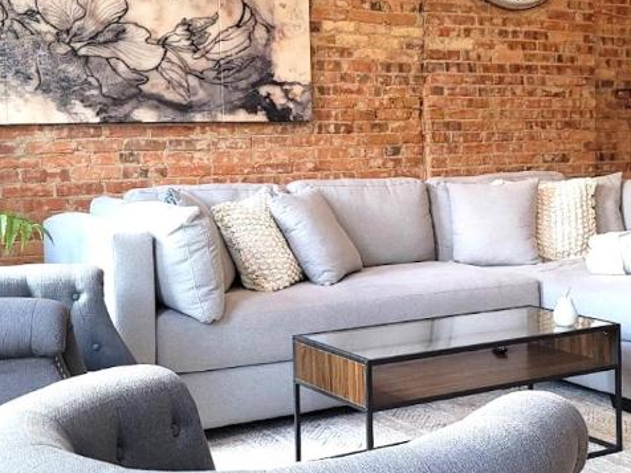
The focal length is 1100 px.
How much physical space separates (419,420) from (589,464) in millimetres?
881

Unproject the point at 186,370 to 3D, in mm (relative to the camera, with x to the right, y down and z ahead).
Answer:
(-470, 492, 4131)

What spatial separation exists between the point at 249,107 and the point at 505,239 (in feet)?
4.81

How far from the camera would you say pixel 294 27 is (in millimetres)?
5669

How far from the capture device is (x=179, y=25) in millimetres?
5388

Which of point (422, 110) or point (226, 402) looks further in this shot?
point (422, 110)

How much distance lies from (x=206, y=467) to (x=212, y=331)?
225 centimetres

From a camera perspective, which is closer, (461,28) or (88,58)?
(88,58)

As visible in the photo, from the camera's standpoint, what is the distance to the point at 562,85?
661cm

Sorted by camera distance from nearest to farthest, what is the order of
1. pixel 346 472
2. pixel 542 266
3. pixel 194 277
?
pixel 346 472 < pixel 194 277 < pixel 542 266

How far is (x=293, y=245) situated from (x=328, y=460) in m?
3.54

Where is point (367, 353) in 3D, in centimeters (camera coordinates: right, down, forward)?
(17, 37, 348)

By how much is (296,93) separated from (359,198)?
2.68ft

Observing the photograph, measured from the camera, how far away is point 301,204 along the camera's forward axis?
15.6 ft

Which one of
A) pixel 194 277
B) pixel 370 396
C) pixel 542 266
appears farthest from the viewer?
pixel 542 266

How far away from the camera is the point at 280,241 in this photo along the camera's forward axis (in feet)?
15.3

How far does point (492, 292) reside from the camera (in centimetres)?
467

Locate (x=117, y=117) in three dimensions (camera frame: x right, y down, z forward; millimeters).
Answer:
(-924, -563, 5292)

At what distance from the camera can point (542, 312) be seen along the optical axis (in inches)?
165

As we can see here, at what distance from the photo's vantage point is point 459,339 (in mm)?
3676

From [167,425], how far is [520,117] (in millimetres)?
4985

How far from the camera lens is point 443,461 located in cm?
118

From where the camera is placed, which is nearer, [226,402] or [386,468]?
[386,468]
